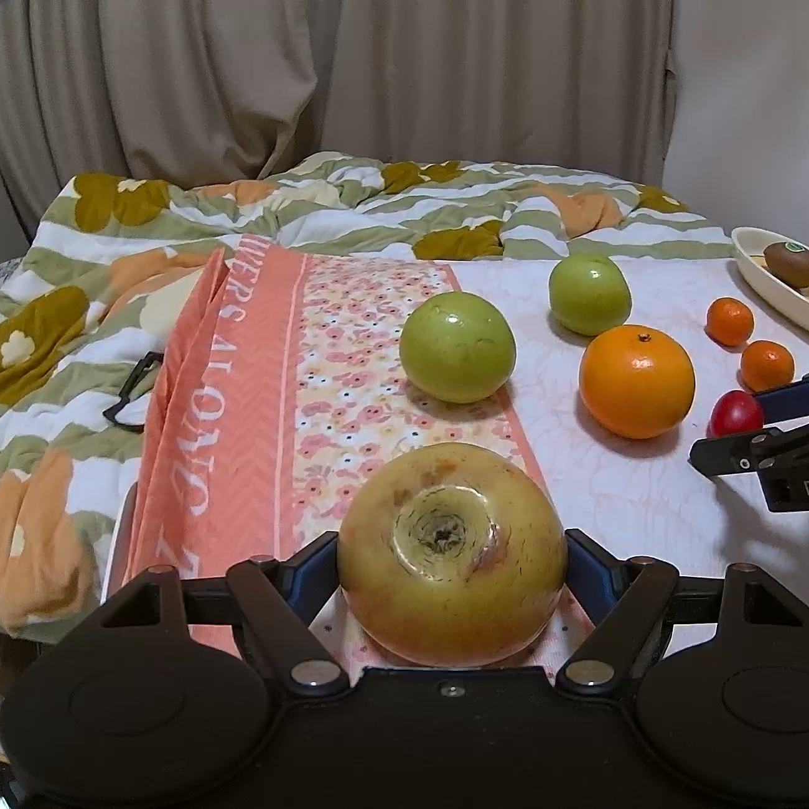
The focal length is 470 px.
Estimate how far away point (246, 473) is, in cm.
19.8
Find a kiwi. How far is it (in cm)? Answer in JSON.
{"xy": [793, 265], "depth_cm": 33.8}
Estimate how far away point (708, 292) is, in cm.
33.6
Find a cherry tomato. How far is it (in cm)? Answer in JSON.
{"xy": [738, 411], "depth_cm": 20.6}
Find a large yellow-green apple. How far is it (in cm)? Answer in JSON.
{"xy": [451, 543], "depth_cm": 11.3}
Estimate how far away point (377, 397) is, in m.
0.23
